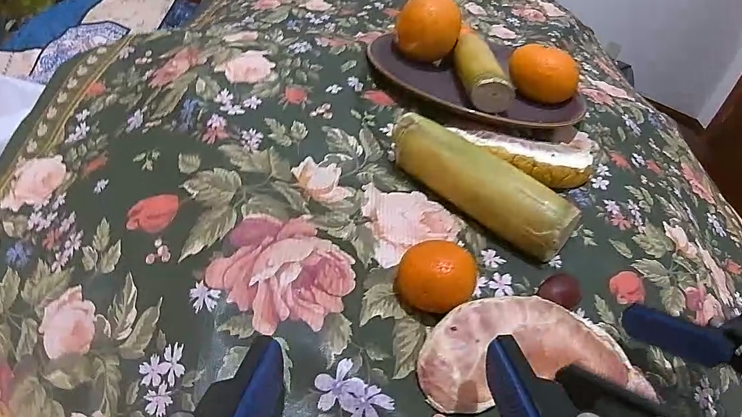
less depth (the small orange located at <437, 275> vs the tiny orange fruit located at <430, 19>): The small orange.
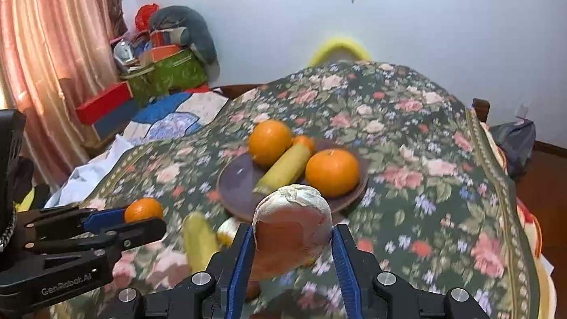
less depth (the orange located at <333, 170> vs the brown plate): The orange.
